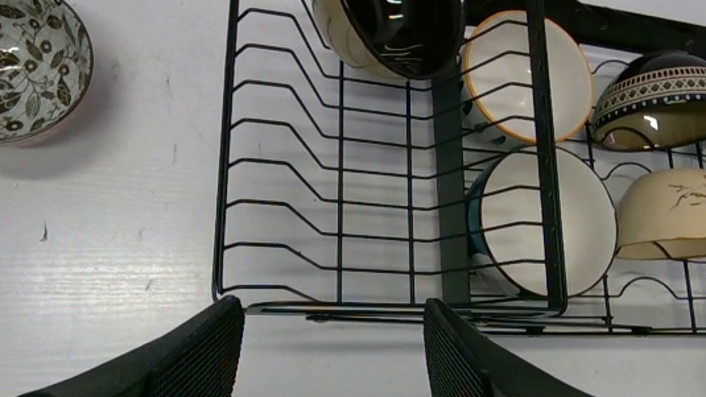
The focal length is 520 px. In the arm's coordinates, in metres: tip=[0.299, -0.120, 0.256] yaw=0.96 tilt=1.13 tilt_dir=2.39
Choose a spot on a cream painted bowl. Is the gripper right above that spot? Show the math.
Cream painted bowl: at (680, 213)
Where the gripper would land: (253, 344)
Offset right in the picture ≈ 0.297 m
Offset up in the picture ≈ 0.097 m
Picture right, in the arm's axes = (cos(yaw), sin(yaw)) = (cos(0.96), sin(0.96)) = (0.574, 0.819)
Picture up, in the arm's axes = (-sin(yaw), cos(yaw)) = (-0.819, 0.574)
Move = offset right × picture right + offset up × picture up = 0.297 × (0.574, 0.819) + 0.097 × (-0.819, 0.574) = (0.091, 0.299) m
Target = tip + move = (0.299, -0.120) + (0.091, 0.299) = (0.390, 0.179) m
Length of the move = √(0.091² + 0.299²) = 0.313 m
Lined up (within 0.02 m)? 0.313 ≥ 0.02, so no
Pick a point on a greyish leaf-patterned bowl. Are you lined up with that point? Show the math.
Greyish leaf-patterned bowl: at (12, 48)
Where the gripper would land: (253, 344)
Offset right in the picture ≈ -0.183 m
Offset up in the picture ≈ 0.203 m
Picture right, in the arm's axes = (cos(yaw), sin(yaw)) = (cos(0.96), sin(0.96)) = (0.574, 0.819)
Picture up, in the arm's axes = (-sin(yaw), cos(yaw)) = (-0.819, 0.574)
Move = offset right × picture right + offset up × picture up = -0.183 × (0.574, 0.819) + 0.203 × (-0.819, 0.574) = (-0.271, -0.033) m
Target = tip + move = (0.299, -0.120) + (-0.271, -0.033) = (0.028, -0.153) m
Length of the move = √((-0.271)² + (-0.033)²) = 0.273 m
Lined up (within 0.02 m)? 0.273 ≥ 0.02, so no
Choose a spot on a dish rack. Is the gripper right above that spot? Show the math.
Dish rack: at (349, 169)
Where the gripper would land: (253, 344)
Offset right in the picture ≈ 0.069 m
Offset up in the picture ≈ 0.142 m
Picture right, in the arm's axes = (cos(yaw), sin(yaw)) = (cos(0.96), sin(0.96)) = (0.574, 0.819)
Picture up, in the arm's axes = (-sin(yaw), cos(yaw)) = (-0.819, 0.574)
Move = offset right × picture right + offset up × picture up = 0.069 × (0.574, 0.819) + 0.142 × (-0.819, 0.574) = (-0.077, 0.138) m
Target = tip + move = (0.299, -0.120) + (-0.077, 0.138) = (0.222, 0.018) m
Length of the move = √((-0.077)² + 0.138²) = 0.158 m
Lined up (within 0.02 m)? 0.158 ≥ 0.02, so no
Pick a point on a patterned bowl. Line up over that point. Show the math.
Patterned bowl: at (672, 100)
Where the gripper would land: (253, 344)
Offset right in the picture ≈ 0.295 m
Offset up in the picture ≈ 0.183 m
Picture right, in the arm's axes = (cos(yaw), sin(yaw)) = (cos(0.96), sin(0.96)) = (0.574, 0.819)
Picture up, in the arm's axes = (-sin(yaw), cos(yaw)) = (-0.819, 0.574)
Move = offset right × picture right + offset up × picture up = 0.295 × (0.574, 0.819) + 0.183 × (-0.819, 0.574) = (0.019, 0.347) m
Target = tip + move = (0.299, -0.120) + (0.019, 0.347) = (0.318, 0.227) m
Length of the move = √(0.019² + 0.347²) = 0.348 m
Lined up before moving (within 0.02 m)? 0.348 ≥ 0.02, so no
